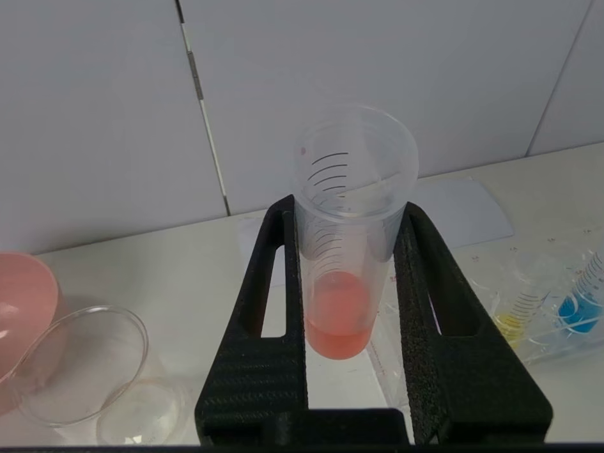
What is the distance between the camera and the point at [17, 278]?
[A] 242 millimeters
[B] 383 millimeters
[B] 383 millimeters

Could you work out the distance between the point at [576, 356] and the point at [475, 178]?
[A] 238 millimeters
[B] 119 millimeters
[A] 238 millimeters

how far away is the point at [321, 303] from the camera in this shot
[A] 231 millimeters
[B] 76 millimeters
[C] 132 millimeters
[C] 132 millimeters

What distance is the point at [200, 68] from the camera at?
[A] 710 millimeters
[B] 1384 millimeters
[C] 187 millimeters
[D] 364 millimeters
[D] 364 millimeters

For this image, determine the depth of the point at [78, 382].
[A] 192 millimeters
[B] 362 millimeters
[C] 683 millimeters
[B] 362 millimeters

